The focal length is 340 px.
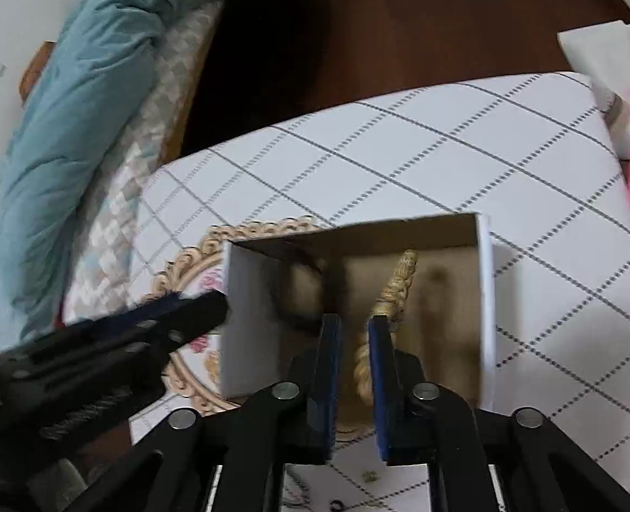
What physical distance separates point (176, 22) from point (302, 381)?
790mm

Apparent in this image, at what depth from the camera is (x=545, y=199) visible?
0.204 m

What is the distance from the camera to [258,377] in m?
0.258

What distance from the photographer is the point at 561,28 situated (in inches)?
22.69

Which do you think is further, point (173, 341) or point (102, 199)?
point (102, 199)

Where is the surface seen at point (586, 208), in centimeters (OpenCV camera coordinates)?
(19.9, -3.4, 18.7)

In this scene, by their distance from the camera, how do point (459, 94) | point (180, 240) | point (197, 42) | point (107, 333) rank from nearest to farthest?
point (107, 333) < point (459, 94) < point (180, 240) < point (197, 42)

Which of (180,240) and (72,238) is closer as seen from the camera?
(180,240)

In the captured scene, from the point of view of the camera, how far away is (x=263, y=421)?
0.069m

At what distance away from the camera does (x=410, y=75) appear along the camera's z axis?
2.542 ft

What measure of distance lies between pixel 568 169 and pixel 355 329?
0.211m

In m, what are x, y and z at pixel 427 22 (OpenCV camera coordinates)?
(0.315, -0.693, 0.777)

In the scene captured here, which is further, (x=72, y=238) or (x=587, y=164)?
(x=72, y=238)

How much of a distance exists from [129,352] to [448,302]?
20.5cm

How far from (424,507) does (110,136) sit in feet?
2.104

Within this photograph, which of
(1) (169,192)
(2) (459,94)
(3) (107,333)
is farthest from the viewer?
(1) (169,192)

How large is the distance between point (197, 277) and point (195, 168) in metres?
0.139

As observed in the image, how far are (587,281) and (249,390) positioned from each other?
0.266m

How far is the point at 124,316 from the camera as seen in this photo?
0.575 feet

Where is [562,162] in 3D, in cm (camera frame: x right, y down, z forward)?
(18.9, -7.1, 20.0)

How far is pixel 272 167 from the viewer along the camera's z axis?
33.3 cm

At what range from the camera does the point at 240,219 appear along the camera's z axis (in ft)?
1.116

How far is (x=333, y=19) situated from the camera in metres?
0.948
